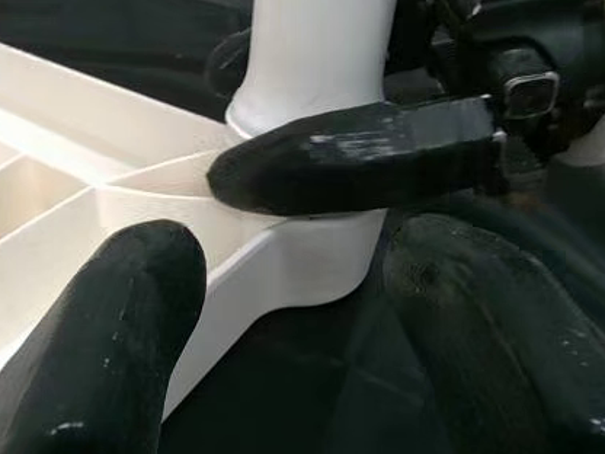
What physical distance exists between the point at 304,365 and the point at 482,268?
0.371 feet

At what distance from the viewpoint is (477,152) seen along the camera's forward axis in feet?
0.459

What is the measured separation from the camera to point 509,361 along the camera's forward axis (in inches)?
2.58

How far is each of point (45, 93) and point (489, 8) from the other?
16.3 centimetres

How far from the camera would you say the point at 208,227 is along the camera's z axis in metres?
0.166

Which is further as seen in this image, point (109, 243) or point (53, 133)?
point (53, 133)

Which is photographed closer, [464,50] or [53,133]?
[464,50]

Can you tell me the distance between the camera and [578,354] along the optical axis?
0.064 m

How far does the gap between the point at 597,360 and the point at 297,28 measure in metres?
0.110

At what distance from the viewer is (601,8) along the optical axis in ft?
0.445

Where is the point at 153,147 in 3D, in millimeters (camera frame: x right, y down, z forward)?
(-52, -28, 200)

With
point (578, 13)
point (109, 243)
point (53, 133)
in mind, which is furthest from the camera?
point (53, 133)

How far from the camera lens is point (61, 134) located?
22.3 centimetres

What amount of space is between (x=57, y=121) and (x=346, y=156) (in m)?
0.139

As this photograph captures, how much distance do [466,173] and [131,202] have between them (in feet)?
0.292

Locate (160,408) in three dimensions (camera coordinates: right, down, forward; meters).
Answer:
(-0.017, 0.022, 0.070)

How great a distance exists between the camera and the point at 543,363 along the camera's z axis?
63 mm

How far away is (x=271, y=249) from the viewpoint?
16.7 centimetres

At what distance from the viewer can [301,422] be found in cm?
16.6

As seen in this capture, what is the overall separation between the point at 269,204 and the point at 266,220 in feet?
0.046

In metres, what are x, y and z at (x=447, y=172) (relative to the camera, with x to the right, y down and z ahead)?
(0.033, -0.013, 0.141)

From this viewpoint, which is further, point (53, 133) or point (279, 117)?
point (53, 133)

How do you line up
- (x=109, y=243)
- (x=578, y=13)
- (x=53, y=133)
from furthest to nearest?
1. (x=53, y=133)
2. (x=578, y=13)
3. (x=109, y=243)
